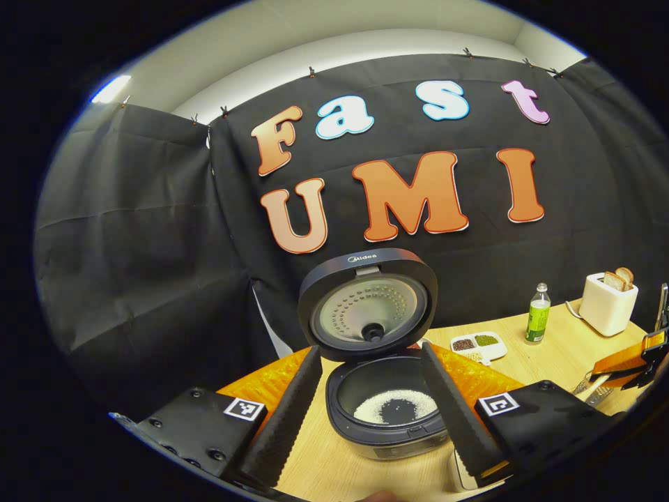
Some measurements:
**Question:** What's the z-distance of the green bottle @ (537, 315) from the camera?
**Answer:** 37.1 cm

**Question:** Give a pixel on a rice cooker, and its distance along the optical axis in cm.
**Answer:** (385, 411), 30.6 cm

